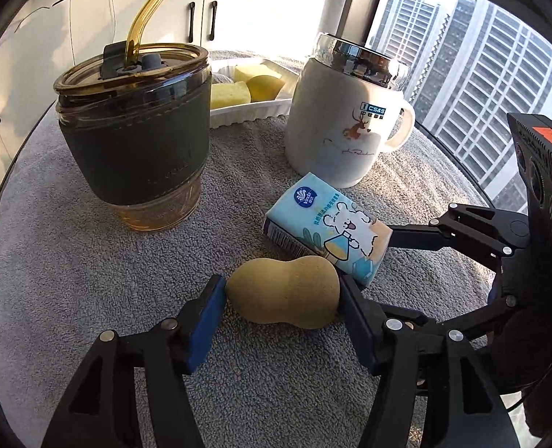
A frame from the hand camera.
<question>Estimate the camera's range to point 117,155. I need it in centimeters. Digits only.</question>
<answer>7.7</answer>
<question>distance camera point 294,373
I need it in centimeters. Digits only.</question>
<answer>10.6</answer>
<question>How far does point 436,294 lie from the point of view of this shot (centimeters)? Digits only.</question>
<answer>14.5</answer>
<question>Can you tell how far point 164,343 is from the camera (centimeters)? Digits only.</question>
<answer>6.4</answer>
<question>Distance from point 345,386 to point 367,318 (centimeters)? Digits only.</question>
<answer>6.2</answer>
<question>Please tell me whether point 297,126 or point 345,386 is farther from the camera.</question>
<answer>point 297,126</answer>
<question>What distance separates point 367,318 from the camera (centimeters)? Digits only.</question>
<answer>7.9</answer>
<question>Find the distance between point 164,343 and point 117,155. I need it in centimeters. Digits only.</question>
<answer>7.9</answer>
